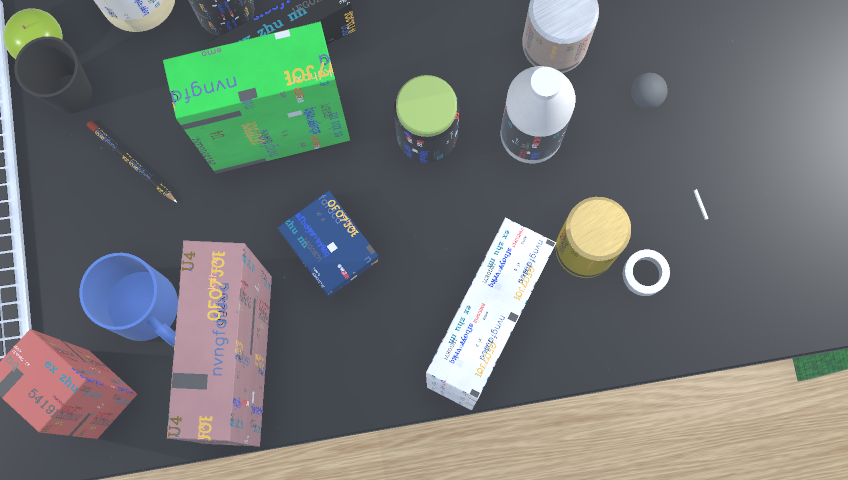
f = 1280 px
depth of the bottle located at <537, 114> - 1.28 m
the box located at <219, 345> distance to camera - 1.18 m
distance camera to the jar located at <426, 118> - 1.31 m
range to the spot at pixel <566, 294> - 1.40 m
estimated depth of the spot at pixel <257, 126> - 1.29 m
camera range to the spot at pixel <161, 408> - 1.38 m
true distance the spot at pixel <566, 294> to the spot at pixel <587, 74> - 0.25 m
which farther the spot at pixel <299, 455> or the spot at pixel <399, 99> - the spot at pixel <299, 455>
